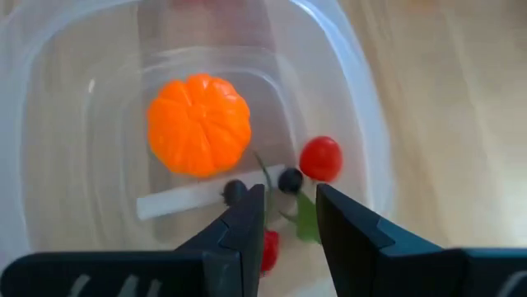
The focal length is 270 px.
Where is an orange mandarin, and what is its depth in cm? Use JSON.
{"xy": [198, 124], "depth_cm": 12.7}
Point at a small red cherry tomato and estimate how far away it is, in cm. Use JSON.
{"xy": [320, 158], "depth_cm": 15.4}
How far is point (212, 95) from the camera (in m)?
0.132
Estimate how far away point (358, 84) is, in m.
0.184
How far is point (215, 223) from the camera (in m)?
0.072
